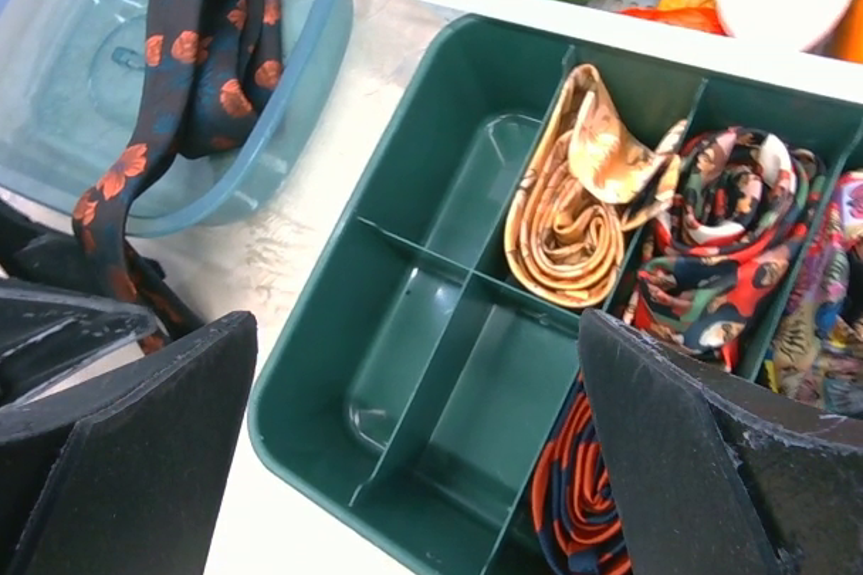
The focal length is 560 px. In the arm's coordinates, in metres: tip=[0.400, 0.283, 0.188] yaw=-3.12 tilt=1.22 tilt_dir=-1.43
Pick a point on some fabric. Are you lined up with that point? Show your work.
Fabric: pixel (215, 33)
Spot straight below the gripper: (513, 382)
Error right in the image: about -0.183 m
Error up in the image: about 0.233 m
Image right, in the arm's axes = (cos(yaw), sin(yaw)) = (cos(-3.12), sin(-3.12)) = (-1.000, -0.022)
Image up, in the arm's axes = (-sin(yaw), cos(yaw)) = (0.022, -1.000)
Move = error right * image right + error up * image up = -0.183 * (-1.000, -0.022) + 0.233 * (0.022, -1.000) = (0.188, -0.229) m
Goal = tip + move = (0.400, 0.283) + (0.188, -0.229) = (0.588, 0.054) m
Distance to move = sqrt(0.188^2 + (-0.229)^2) = 0.296 m
Lined up (within 0.02 m)? 0.296 >= 0.02, so no
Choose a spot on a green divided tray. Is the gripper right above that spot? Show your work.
Green divided tray: pixel (378, 423)
Spot straight below the gripper: (513, 382)
Error right in the image: about -0.078 m
Error up in the image: about -0.020 m
Image right, in the arm's axes = (cos(yaw), sin(yaw)) = (cos(-3.12), sin(-3.12)) = (-1.000, -0.022)
Image up, in the arm's axes = (-sin(yaw), cos(yaw)) = (0.022, -1.000)
Move = error right * image right + error up * image up = -0.078 * (-1.000, -0.022) + (-0.020) * (0.022, -1.000) = (0.078, 0.022) m
Goal = tip + move = (0.400, 0.283) + (0.078, 0.022) = (0.478, 0.305) m
Distance to move = sqrt(0.078^2 + 0.022^2) = 0.081 m
Lined up (within 0.02 m)? 0.081 >= 0.02, so no
